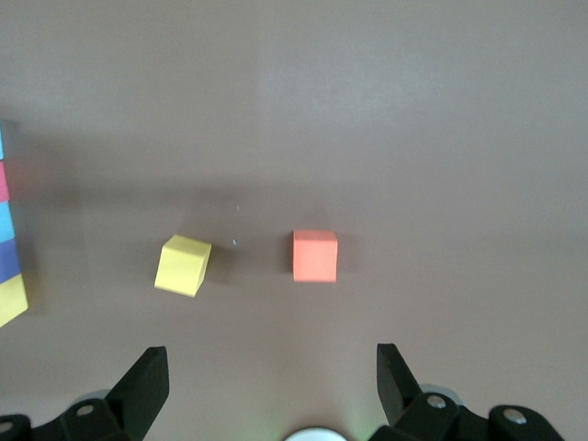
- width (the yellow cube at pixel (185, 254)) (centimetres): 6
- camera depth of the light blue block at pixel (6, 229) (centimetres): 54
